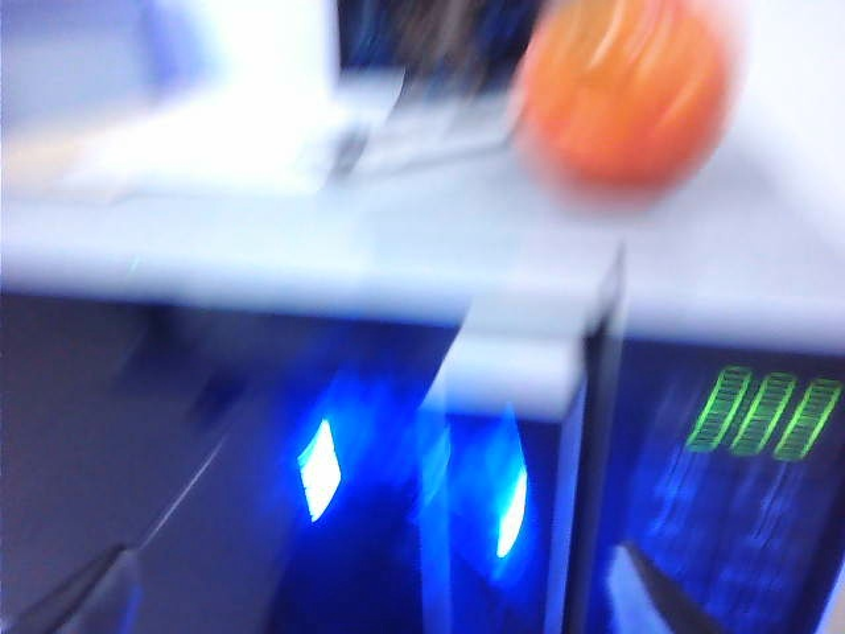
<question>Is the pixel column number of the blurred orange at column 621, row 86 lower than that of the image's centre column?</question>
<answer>no</answer>
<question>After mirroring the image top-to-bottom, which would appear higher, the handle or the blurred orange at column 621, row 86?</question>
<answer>the handle</answer>
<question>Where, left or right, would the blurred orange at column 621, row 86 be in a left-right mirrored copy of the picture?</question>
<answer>left</answer>
